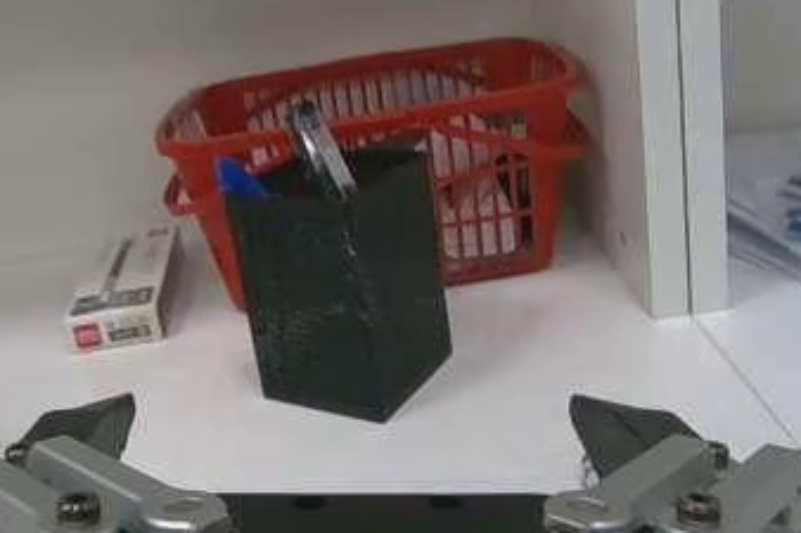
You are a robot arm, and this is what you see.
A gripper closing on the black pen holder at (335, 278) needs an opening of about 9.4 cm.
Seen from the camera, the red basket at (475, 136) lies at a depth of 49.6 cm.
From where the picture was taken, the black pen holder at (335, 278) is about 41.0 cm away.
